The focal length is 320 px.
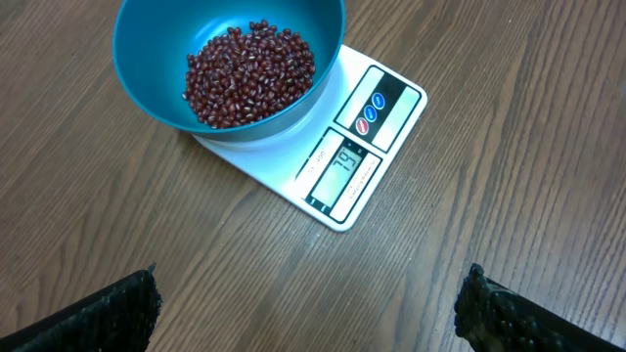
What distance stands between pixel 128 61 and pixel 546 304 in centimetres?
37.4

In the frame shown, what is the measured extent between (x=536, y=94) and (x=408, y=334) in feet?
0.817

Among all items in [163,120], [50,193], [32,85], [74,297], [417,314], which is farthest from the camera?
[32,85]

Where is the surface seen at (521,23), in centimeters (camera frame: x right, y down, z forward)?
(21.0, -15.4, 31.7)

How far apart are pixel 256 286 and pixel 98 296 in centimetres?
21.0

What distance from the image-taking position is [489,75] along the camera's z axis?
1.003ft

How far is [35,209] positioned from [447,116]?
0.410 metres

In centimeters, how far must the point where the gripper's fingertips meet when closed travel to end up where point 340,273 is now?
18.3

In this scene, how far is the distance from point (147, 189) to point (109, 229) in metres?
0.051

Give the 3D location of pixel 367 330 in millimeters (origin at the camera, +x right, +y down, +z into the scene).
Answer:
(43, 125, 258)

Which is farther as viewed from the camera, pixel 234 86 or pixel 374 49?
pixel 374 49

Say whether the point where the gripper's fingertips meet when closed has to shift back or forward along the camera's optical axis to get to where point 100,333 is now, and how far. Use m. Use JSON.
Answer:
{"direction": "back", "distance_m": 0.024}

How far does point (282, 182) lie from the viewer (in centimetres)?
27.5

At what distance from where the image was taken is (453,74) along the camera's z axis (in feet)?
1.014

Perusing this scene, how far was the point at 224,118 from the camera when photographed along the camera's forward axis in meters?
0.259

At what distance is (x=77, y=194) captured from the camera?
1.018ft

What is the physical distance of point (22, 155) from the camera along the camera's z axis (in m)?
0.327

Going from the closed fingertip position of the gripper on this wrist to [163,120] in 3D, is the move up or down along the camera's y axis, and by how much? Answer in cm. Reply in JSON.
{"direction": "up", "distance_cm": 7.0}

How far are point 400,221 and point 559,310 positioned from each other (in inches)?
5.53

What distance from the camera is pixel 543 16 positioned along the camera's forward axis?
31.7 cm

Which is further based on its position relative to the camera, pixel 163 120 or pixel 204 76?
pixel 204 76

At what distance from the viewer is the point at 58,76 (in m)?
0.350

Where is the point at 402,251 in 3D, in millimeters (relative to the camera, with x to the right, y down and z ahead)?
(75, 64, 271)

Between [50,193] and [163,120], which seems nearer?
[163,120]

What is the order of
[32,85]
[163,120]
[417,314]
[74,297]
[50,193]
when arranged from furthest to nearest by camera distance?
[32,85], [50,193], [74,297], [417,314], [163,120]

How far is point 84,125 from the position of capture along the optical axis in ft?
1.083

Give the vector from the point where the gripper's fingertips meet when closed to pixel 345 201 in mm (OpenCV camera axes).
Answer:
(28, -12, 174)
